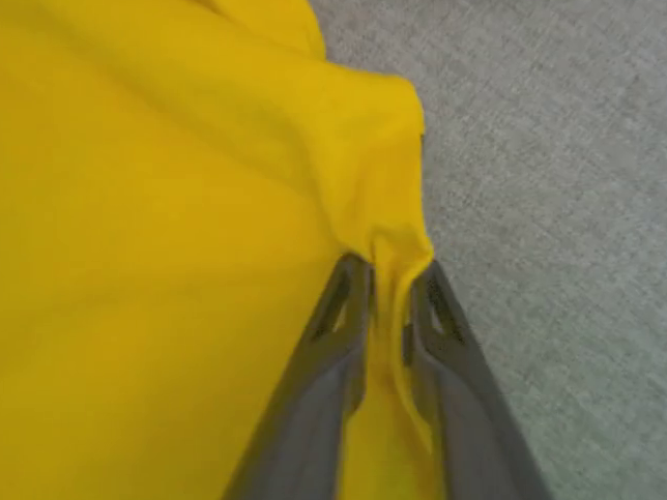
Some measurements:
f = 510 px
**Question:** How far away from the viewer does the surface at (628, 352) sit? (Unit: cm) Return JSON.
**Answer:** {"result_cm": 8.9}

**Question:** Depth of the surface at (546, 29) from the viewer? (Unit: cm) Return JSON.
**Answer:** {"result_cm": 9.4}

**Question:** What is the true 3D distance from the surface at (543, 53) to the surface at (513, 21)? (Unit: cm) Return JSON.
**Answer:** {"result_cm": 0.9}

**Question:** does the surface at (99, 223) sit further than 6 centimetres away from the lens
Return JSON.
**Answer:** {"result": true}

